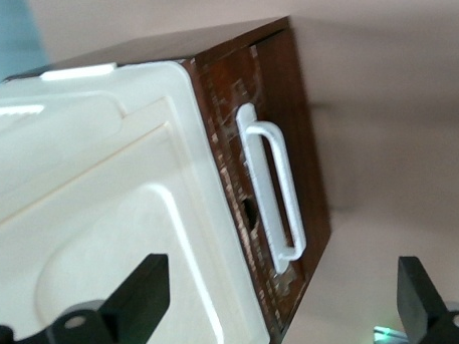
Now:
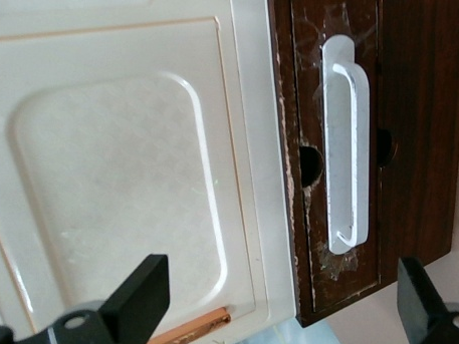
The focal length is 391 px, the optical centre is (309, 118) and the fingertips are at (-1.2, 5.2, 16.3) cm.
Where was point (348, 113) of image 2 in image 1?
[267, 160]
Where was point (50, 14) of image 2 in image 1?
[47, 171]
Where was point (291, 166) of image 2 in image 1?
[242, 219]
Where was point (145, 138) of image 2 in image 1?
[140, 252]
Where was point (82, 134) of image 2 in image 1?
[94, 275]
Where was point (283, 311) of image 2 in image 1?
out of view
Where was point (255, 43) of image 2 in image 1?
[195, 133]
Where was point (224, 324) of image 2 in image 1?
out of view
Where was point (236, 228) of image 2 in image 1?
[218, 293]
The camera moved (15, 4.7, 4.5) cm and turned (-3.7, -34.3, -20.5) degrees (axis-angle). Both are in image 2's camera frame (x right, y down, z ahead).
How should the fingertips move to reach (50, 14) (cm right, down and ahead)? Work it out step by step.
In image 1: (47, 171)
Lens distortion: small
With the camera's turn undone = (47, 171) rotated by (3.7, 34.3, 20.5) degrees = (311, 98)
Disparity in x = 311 - 50 = 261 px
Pixels from centre = 311 - 309 = 2 px
Depth = (focal length * move right - pixels from centre * move ahead) / disparity = (391 * 15 - 2 * 4.5) / 261 = (5865 - 9) / 261 = 5856 / 261 = 22.4 cm
Right of the camera ~ -15.0 cm
Down from the camera ~ -6.0 cm
From the fingertips = (right, down, depth) - fingertips = (-15.0, -6.0, 22.4) - (-1.2, 5.2, 16.3) = (-13.8, -11.2, 6.1) cm
Is that point where the fingertips would close? no
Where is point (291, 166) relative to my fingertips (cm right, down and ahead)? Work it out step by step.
In image 1: (242, 219)
Lens distortion: small
With the camera's turn undone = (242, 219) rotated by (3.7, 34.3, 20.5) degrees = (452, 210)
Disparity in x = 452 - 291 = 161 px
Pixels from centre = 452 - 309 = 143 px
Depth = (focal length * move right - pixels from centre * move ahead) / disparity = (391 * 15 - 143 * 4.5) / 161 = (5865 - 643.5) / 161 = 5221.5 / 161 = 32.4 cm
Right of the camera = (x - centre x) * depth / focal length = (291 - 309) * 32.4 / 391 = -1.5 cm
Down from the camera = (y - centre y) * depth / focal length = (166 - 118) * 32.4 / 391 = 4.0 cm
From the fingertips = (right, down, depth) - fingertips = (-1.5, 4.0, 32.4) - (-1.2, 5.2, 16.3) = (-0.3, -1.2, 16.1) cm
Is that point where the fingertips would close? no
